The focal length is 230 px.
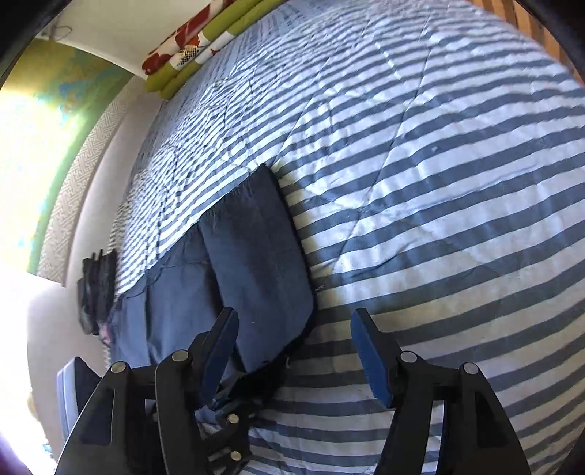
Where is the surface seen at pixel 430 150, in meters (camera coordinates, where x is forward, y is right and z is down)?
(0.119, 0.090, -0.069)

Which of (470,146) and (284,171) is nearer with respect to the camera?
(470,146)

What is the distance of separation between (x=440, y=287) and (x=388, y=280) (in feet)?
0.101

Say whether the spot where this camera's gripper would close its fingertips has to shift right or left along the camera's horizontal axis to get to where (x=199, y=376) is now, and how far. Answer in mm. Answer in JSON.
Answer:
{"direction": "left", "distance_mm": 35}

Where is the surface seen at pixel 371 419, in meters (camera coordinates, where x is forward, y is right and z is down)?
(0.110, 0.049, 0.102)

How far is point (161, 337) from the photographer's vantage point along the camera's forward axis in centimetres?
26.4

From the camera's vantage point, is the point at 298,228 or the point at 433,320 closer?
the point at 433,320

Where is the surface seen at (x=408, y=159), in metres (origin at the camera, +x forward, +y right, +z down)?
(0.128, 0.077, -0.064)

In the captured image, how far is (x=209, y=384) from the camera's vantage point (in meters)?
0.074

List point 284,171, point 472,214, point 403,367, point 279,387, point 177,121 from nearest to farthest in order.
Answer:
point 403,367, point 472,214, point 279,387, point 284,171, point 177,121

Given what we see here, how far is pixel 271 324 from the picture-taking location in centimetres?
16.1

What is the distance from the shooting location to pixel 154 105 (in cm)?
112.5

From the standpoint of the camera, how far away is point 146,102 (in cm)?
105.6

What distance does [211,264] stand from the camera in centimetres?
21.9

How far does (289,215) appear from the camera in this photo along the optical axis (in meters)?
0.172

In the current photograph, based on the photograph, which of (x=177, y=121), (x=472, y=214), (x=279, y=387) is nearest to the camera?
(x=472, y=214)

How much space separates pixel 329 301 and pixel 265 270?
2.26 inches

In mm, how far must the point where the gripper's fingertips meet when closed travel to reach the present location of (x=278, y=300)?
35

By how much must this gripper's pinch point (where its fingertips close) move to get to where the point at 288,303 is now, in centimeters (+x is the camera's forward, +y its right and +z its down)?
(2.7, -0.4, -0.3)

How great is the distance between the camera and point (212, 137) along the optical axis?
0.306 meters

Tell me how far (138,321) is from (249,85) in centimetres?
44.8

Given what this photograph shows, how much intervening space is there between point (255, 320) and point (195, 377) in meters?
0.102

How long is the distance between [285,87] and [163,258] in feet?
0.960

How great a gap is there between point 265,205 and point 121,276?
1.853 ft

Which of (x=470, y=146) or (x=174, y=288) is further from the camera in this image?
(x=174, y=288)

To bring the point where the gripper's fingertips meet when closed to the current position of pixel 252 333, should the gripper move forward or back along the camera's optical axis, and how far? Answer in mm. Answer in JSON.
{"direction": "forward", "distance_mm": 40}

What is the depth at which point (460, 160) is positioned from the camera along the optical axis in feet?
0.348
